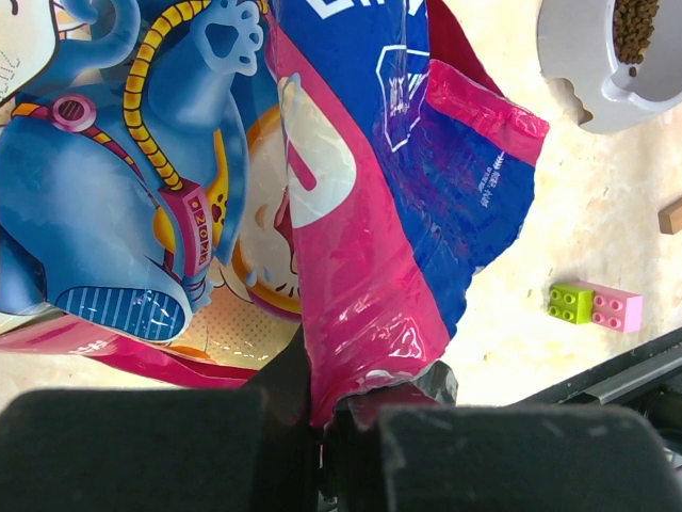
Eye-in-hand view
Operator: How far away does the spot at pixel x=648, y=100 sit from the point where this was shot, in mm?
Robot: 391
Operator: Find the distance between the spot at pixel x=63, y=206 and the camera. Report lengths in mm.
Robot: 116
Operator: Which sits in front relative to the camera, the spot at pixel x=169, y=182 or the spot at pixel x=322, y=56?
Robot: spot at pixel x=322, y=56
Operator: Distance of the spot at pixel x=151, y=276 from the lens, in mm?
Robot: 129
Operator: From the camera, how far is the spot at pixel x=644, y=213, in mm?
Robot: 488
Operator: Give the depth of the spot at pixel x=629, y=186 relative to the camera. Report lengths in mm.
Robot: 472
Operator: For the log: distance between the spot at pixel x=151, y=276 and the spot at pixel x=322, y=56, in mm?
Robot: 78
